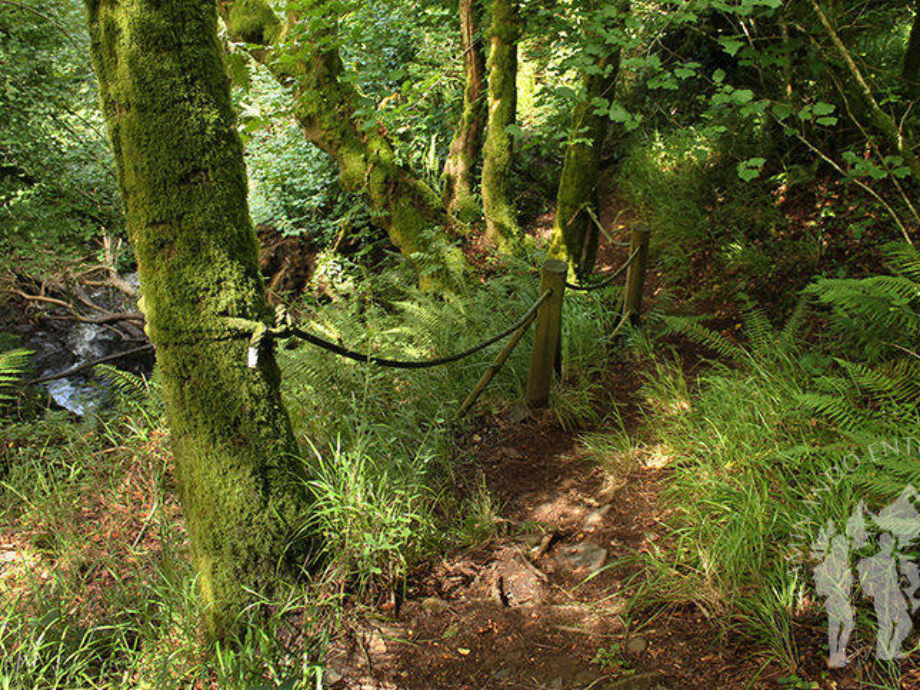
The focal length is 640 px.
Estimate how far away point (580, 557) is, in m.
3.064
